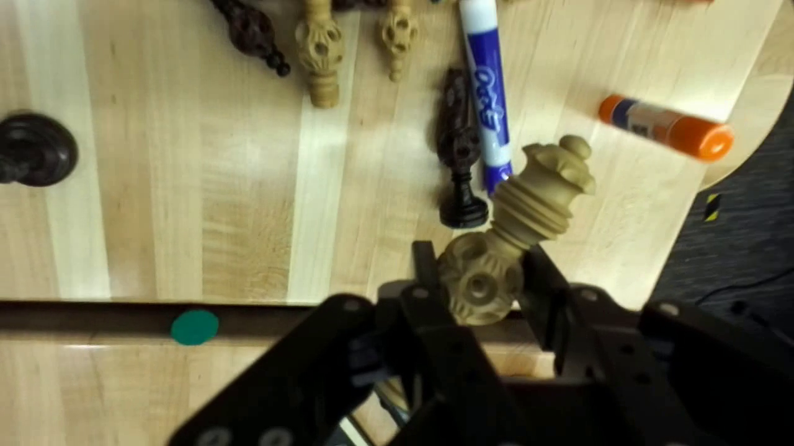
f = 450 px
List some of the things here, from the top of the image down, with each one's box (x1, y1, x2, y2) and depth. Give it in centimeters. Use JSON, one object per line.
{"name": "dark wooden chess piece", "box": [211, 0, 291, 77], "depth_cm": 21.3}
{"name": "blue dry erase marker", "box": [459, 0, 512, 196], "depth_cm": 23.2}
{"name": "dark wooden chess piece", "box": [436, 69, 489, 229], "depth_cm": 25.3}
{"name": "orange glue stick", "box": [599, 95, 734, 162], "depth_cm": 21.5}
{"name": "dark wooden chess piece", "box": [0, 113, 78, 186], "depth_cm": 21.8}
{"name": "green round sticker", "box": [171, 310, 219, 346], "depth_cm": 28.7}

